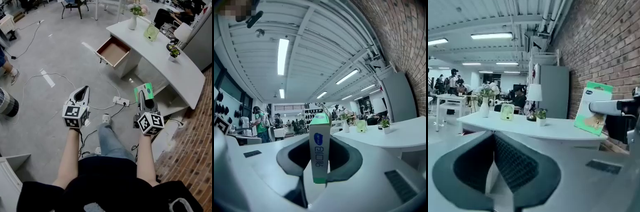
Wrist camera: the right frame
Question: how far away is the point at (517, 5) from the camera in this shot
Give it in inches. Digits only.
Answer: 64.2

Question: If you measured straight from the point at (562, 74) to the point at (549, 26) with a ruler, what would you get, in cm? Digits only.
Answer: 118.3

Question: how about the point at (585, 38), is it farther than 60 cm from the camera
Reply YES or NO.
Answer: YES.

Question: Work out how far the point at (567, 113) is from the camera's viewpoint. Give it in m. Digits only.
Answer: 2.088

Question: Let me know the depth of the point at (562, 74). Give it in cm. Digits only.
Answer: 179.2

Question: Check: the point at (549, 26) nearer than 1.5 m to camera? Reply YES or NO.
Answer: NO.

